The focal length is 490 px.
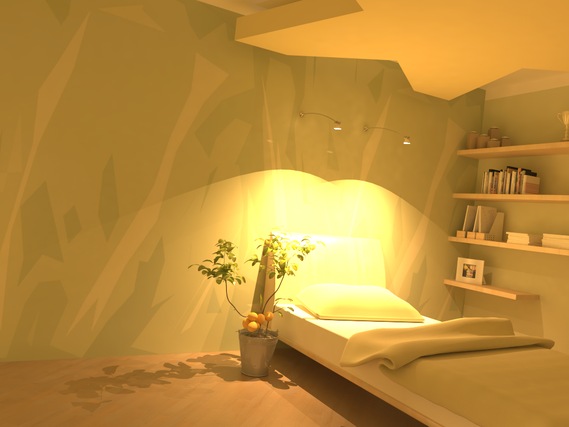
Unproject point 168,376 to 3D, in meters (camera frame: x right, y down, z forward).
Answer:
(-0.69, 0.96, 2.91)

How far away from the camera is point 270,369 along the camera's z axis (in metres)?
3.24

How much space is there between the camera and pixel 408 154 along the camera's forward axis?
14.1 feet

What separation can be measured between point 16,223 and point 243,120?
1602 mm

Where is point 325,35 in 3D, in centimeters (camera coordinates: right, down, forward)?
(26, -110, 306)

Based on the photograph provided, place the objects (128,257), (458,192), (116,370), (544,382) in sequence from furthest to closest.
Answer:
1. (458,192)
2. (128,257)
3. (116,370)
4. (544,382)

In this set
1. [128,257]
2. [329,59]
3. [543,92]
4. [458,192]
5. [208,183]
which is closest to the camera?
[128,257]

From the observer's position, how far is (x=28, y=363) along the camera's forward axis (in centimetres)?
290

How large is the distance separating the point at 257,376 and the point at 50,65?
2.26 metres

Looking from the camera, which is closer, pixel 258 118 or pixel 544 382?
pixel 544 382

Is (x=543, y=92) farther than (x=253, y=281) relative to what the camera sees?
Yes

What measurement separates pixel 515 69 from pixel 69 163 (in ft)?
9.71

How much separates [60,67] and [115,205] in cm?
88

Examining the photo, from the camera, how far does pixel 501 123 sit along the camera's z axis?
453cm

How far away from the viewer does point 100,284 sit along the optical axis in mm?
3117

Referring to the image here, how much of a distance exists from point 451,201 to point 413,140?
0.72m

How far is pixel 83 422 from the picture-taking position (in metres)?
2.22

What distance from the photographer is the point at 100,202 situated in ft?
10.1

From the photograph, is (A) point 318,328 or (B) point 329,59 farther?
(B) point 329,59

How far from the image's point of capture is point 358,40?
10.1 ft

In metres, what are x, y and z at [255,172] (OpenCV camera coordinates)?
(-0.21, -0.30, 3.60)

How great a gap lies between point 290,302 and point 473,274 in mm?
1866

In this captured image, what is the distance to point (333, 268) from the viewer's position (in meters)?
3.77
